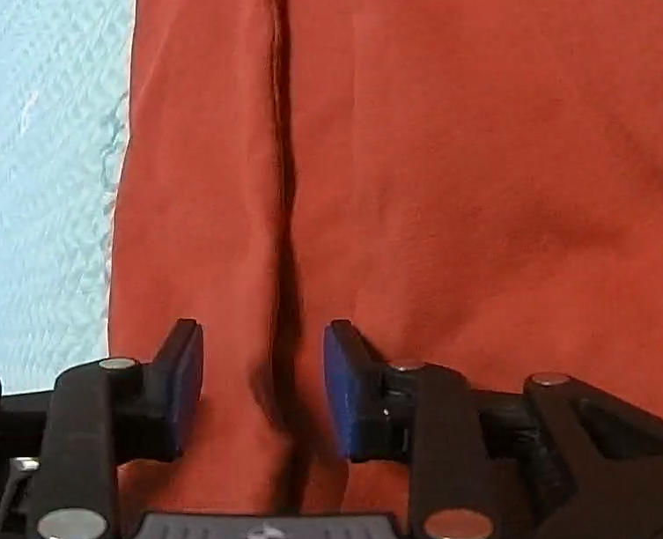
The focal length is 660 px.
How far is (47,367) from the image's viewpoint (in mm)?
383

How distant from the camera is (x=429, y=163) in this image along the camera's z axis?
0.474ft

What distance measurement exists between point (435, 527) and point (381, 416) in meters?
0.034

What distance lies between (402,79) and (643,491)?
11.5cm

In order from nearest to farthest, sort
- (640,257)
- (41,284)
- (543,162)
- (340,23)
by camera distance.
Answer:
(640,257) → (543,162) → (340,23) → (41,284)

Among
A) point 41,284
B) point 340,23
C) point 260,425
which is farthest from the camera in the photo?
point 41,284

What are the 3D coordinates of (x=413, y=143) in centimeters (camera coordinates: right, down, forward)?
(1.9, -2.9, 14.8)

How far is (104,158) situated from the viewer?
1.158 feet

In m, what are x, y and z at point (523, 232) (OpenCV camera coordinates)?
(0.039, -0.007, 0.130)

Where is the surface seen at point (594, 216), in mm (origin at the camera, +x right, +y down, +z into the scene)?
(51, -9, 119)

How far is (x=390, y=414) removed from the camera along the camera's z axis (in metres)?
0.096

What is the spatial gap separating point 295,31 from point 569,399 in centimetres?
16.4

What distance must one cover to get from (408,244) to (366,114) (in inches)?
1.47

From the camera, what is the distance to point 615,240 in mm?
111

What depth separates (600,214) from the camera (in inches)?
4.63

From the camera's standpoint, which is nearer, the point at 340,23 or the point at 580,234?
the point at 580,234

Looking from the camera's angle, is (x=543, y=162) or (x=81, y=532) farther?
(x=543, y=162)

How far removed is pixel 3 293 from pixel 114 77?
237 mm

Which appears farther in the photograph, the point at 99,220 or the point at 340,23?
the point at 99,220

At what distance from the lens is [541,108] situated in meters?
0.130

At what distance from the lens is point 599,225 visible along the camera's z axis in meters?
0.117

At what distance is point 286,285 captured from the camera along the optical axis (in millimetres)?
190

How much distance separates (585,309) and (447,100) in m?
0.059
